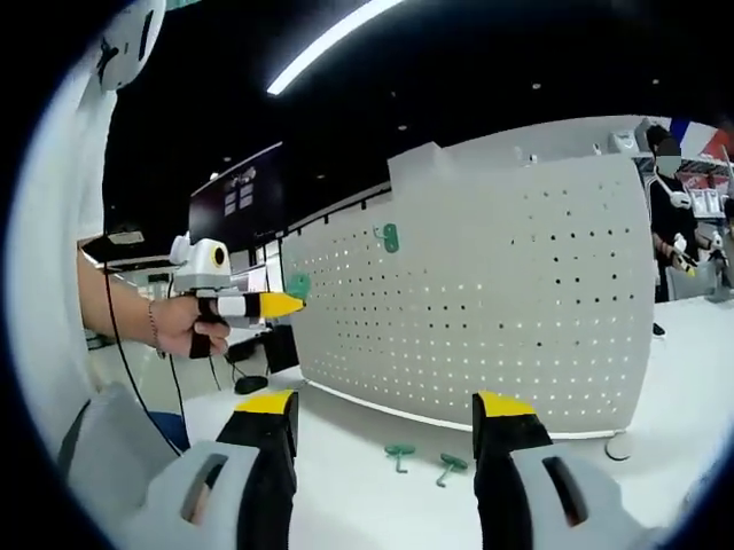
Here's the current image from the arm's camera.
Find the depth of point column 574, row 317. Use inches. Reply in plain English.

Looking through the camera, point column 574, row 317 is about 8.7 in away.

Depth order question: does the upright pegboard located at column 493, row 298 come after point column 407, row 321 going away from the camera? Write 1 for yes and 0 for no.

0

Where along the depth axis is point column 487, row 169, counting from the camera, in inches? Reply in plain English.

Point column 487, row 169 sits 94.2 in from the camera.

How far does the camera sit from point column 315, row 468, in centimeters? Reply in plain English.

Point column 315, row 468 sits 26.3 cm from the camera.

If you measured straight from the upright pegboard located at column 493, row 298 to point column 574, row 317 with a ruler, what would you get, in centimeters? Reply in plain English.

Measured in 3D, the distance from the upright pegboard located at column 493, row 298 to point column 574, row 317 is 11.1 cm.

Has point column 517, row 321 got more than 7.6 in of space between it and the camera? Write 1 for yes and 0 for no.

1

